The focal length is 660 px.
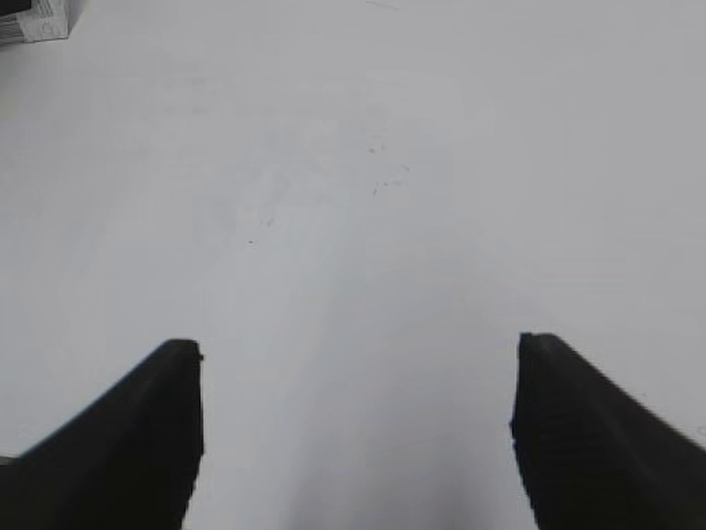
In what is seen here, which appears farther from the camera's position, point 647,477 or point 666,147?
point 666,147

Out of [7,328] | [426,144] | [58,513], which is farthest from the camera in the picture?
[426,144]

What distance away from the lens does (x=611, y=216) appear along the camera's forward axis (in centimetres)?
44.7

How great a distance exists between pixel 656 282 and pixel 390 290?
169 millimetres

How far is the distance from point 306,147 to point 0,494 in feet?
1.343

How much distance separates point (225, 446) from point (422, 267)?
15.8 cm

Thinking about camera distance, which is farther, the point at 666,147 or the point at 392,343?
the point at 666,147

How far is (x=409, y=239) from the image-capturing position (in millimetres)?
427

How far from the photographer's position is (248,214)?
431 mm

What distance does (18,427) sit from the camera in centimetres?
34.3

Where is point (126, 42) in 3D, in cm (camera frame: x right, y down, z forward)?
(-17.6, -17.3, 52.2)

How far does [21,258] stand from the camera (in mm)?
402

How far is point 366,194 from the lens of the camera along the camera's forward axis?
1.466 feet

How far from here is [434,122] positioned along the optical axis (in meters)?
0.492

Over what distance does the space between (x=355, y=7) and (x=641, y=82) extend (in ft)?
0.804

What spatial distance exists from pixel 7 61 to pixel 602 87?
45.6 cm

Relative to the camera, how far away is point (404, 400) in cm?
36.3

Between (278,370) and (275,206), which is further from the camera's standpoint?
(275,206)

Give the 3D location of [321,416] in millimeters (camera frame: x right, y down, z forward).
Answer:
(-16, 80, 355)

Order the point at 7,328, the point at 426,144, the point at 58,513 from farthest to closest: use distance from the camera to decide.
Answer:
1. the point at 426,144
2. the point at 7,328
3. the point at 58,513

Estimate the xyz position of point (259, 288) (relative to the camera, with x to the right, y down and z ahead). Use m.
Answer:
(-0.056, 0.014, 0.399)

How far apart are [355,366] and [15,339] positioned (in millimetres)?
186

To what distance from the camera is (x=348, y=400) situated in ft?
1.185
